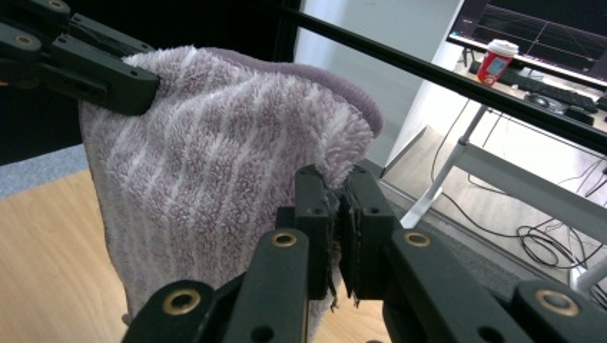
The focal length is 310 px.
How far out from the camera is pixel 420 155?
2048mm

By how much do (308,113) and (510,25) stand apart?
1446mm

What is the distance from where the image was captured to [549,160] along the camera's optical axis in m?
2.196

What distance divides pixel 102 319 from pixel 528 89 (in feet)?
4.382

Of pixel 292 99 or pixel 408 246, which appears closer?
pixel 408 246

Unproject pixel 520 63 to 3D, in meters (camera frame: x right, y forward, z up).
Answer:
(0.857, 1.216, 0.425)

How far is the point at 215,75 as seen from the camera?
12.3 cm

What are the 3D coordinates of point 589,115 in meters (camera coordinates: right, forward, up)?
(0.945, 1.021, 0.186)

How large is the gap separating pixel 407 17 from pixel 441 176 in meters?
0.775

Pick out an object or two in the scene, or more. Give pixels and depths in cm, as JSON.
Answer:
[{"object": "red cup", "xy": [496, 59], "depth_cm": 97.9}, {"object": "monitor", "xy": [544, 33], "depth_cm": 114.6}]

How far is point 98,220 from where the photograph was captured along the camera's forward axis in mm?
466

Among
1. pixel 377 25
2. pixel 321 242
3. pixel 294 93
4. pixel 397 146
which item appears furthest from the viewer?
pixel 397 146

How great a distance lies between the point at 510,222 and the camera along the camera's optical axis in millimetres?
1719

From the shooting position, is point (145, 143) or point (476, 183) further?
point (476, 183)

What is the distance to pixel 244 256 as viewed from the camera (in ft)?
0.348

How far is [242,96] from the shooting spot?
11.3cm

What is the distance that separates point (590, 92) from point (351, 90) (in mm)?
1562

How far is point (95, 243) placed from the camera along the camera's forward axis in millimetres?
436
